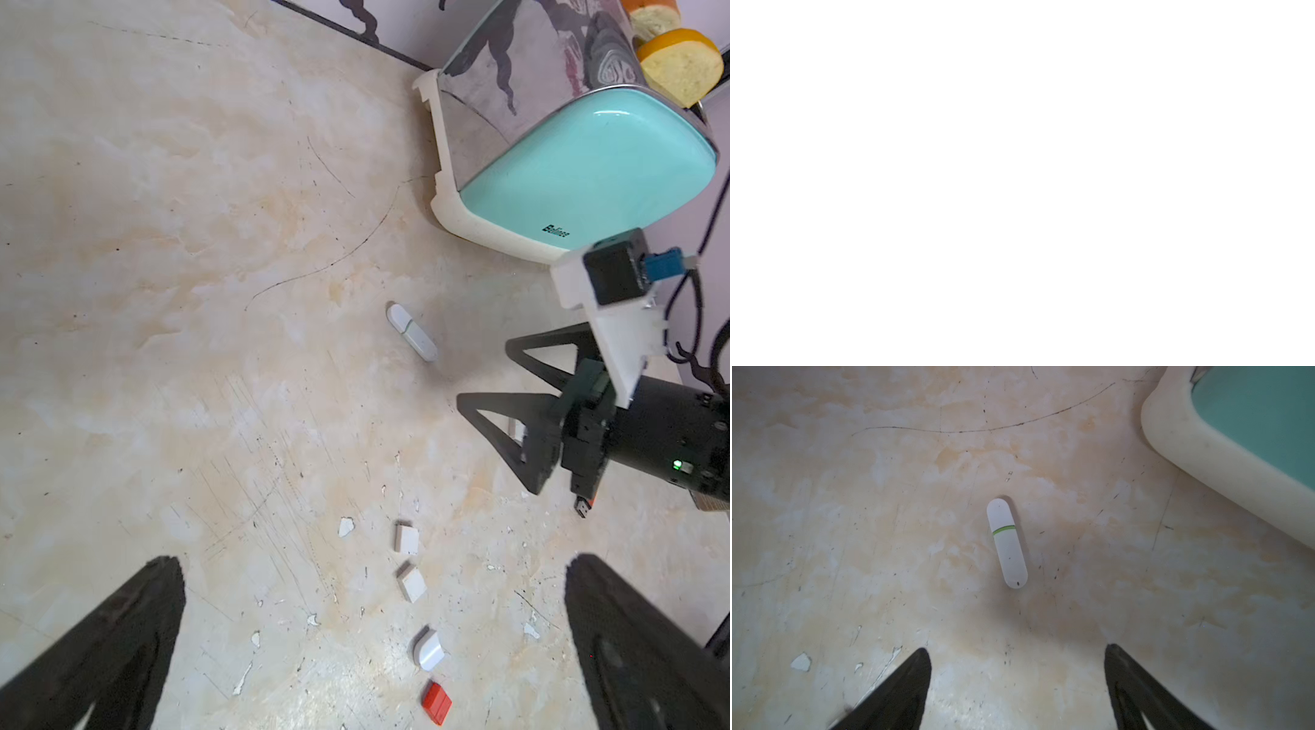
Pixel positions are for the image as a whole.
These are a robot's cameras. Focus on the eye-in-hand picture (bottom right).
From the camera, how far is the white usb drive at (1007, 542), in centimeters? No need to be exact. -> 14 centimeters
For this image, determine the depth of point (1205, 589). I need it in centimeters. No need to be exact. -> 14 centimeters
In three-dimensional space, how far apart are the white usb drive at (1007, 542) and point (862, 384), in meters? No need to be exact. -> 0.17 meters
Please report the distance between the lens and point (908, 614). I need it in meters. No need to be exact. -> 0.14 meters
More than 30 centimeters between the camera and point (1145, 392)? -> no
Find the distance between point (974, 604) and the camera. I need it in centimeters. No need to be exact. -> 14 centimeters
